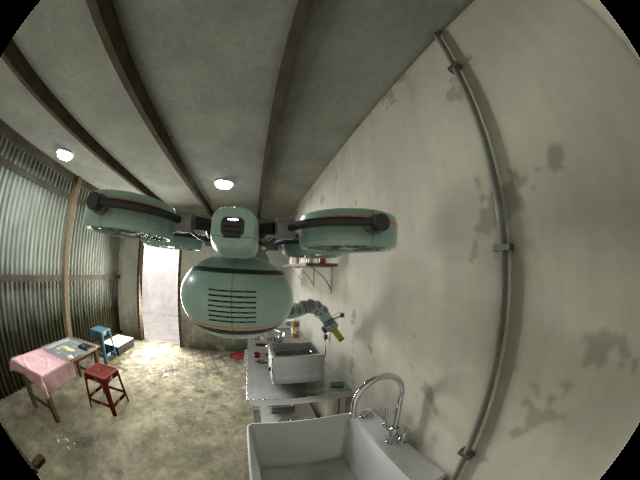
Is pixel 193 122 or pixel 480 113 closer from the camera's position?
pixel 480 113

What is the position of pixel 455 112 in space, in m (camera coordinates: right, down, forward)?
(0.441, -0.415, 0.545)

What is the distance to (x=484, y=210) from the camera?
18.73 inches

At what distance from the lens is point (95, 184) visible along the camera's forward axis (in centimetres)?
177.7

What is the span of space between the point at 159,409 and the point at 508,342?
2.742 m

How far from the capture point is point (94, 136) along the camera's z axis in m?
0.950

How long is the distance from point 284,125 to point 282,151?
0.343 meters

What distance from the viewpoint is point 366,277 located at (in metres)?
1.096

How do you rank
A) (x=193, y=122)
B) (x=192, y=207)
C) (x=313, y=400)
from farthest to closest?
(x=192, y=207) > (x=193, y=122) > (x=313, y=400)

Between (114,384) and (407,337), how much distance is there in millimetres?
3134

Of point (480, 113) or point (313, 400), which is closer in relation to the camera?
point (480, 113)

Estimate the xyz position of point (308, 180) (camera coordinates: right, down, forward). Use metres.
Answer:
(-0.116, -0.599, 2.180)

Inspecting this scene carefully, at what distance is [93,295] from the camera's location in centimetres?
211.9

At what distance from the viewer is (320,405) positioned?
158.1 cm

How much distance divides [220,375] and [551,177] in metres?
3.529

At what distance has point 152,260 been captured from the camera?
498.9 cm

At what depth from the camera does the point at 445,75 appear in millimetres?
552

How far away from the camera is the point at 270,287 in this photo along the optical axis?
521mm

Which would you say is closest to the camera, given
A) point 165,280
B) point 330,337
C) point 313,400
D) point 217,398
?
point 313,400

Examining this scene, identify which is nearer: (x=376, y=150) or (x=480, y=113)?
(x=480, y=113)

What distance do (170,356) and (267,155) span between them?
3432 mm

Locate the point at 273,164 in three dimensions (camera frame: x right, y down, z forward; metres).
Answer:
(-0.404, -0.656, 1.825)

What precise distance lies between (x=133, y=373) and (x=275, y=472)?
2631mm
